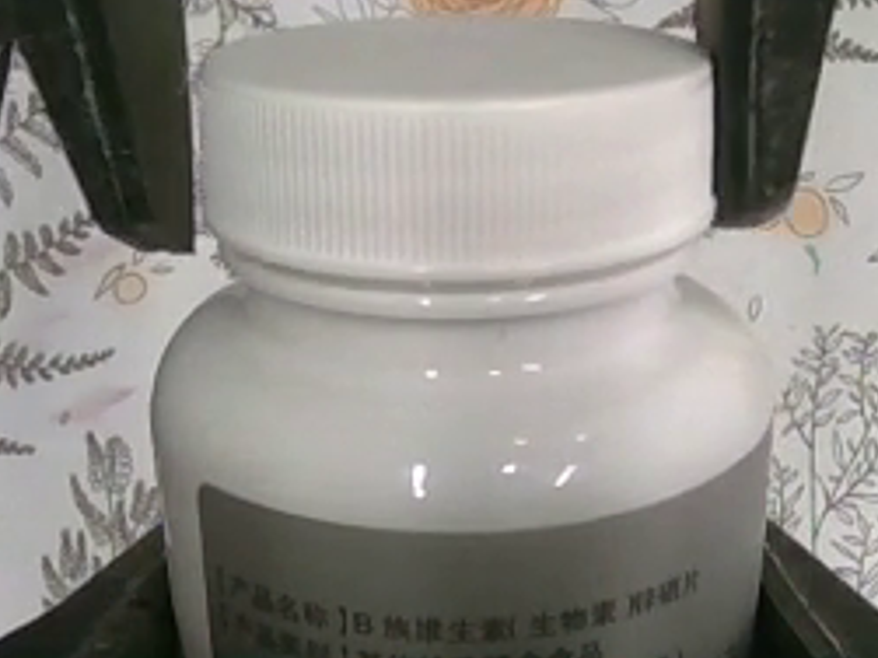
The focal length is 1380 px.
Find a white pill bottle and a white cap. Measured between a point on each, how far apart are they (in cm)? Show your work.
White pill bottle: at (459, 432), depth ≈ 9.2 cm
White cap: at (372, 152), depth ≈ 8.8 cm
Difference across the image ≈ 1.9 cm
Depth difference = 9.2 - 8.8 = 0.4 cm
Straight-line distance = √(difference across the image² + depth difference²) = √(1.9² + 0.4²) = 1.9 cm
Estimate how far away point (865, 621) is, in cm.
11.0
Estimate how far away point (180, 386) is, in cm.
10.3
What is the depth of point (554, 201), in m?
0.089
